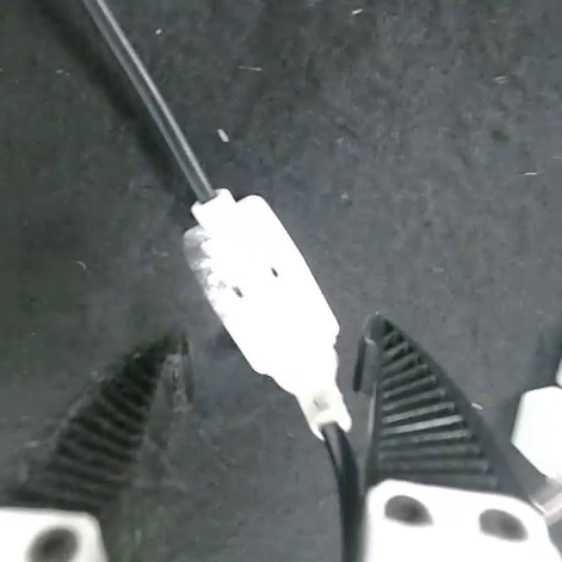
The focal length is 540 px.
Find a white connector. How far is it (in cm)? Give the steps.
Location: (253, 275)
Edges: (233, 338), (319, 289)
Size in pixels = √((319 - 233)² + (338 - 289)²) = 99 px
True size ≈ 3.0 cm
Depth = focal length × true size / size in pixels = 540 × 3.0 / 99 = 16.4 cm
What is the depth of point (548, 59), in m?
0.17
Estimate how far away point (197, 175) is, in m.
0.16
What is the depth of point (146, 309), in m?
0.17
